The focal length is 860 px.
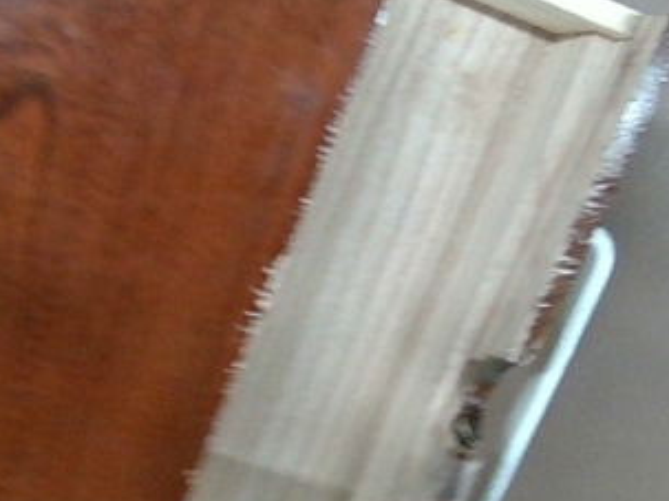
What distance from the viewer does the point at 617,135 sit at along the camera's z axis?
31.8cm

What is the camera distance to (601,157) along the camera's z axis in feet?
1.05

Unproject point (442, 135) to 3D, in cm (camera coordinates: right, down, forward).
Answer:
(4.8, -5.2, 39.7)

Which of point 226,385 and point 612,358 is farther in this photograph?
point 612,358

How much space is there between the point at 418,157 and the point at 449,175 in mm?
17

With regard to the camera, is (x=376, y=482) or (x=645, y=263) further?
(x=645, y=263)

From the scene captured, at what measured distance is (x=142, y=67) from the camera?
0.28 meters

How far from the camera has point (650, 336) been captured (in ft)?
1.83

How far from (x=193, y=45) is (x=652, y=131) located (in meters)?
0.34

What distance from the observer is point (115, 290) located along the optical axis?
0.30 m

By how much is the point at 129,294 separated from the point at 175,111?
6.6 cm

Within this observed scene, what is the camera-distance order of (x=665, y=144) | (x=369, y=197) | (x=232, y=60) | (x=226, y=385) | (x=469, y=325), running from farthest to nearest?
(x=665, y=144) > (x=369, y=197) > (x=469, y=325) > (x=226, y=385) > (x=232, y=60)

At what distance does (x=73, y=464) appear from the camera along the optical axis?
1.010 feet

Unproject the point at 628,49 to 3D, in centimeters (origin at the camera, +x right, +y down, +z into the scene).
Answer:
(10.9, -7.5, 33.7)

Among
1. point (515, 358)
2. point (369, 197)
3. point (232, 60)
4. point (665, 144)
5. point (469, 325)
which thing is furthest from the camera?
point (665, 144)

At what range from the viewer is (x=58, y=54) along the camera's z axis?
27.9cm

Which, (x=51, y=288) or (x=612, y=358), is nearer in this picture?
(x=51, y=288)

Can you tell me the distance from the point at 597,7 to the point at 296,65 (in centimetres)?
12.8

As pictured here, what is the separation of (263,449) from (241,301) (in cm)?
13.7

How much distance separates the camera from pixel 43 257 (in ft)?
0.96

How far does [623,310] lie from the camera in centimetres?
55.1

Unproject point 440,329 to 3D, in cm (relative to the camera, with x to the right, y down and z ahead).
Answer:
(4.6, 3.6, 39.0)

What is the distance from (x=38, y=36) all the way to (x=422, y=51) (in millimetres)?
178
